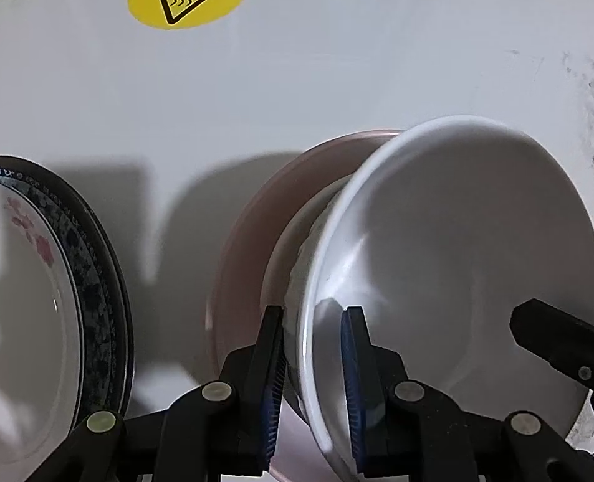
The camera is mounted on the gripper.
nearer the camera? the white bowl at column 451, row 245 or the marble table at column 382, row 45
white bowl

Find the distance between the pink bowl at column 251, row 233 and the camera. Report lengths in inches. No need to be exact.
5

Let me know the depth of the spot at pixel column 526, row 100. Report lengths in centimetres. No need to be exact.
27

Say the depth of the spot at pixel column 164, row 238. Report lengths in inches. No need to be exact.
8

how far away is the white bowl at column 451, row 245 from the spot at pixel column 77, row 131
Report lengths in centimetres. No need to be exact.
23

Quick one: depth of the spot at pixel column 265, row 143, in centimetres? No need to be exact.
23

